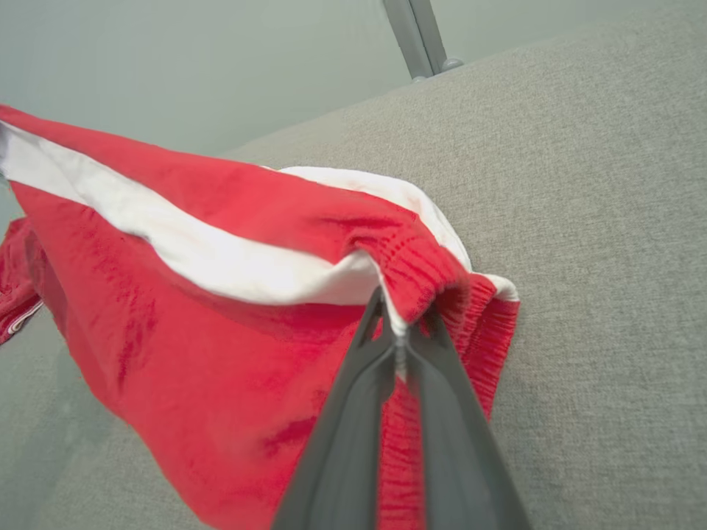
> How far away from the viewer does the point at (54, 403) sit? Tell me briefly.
It's 29.9 centimeters away.
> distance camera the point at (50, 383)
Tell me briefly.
The camera is 31.8 centimeters from the point at (50, 383).
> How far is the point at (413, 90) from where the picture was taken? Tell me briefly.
About 33.4 centimeters from the camera.
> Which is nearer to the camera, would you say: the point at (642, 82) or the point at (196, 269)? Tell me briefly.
It looks like the point at (196, 269) is nearer.
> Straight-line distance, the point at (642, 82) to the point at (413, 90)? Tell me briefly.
I get 18.6 centimeters.
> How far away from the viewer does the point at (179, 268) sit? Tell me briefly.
15.9 centimeters or so.
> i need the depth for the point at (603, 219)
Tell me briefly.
16.0 centimeters from the camera.
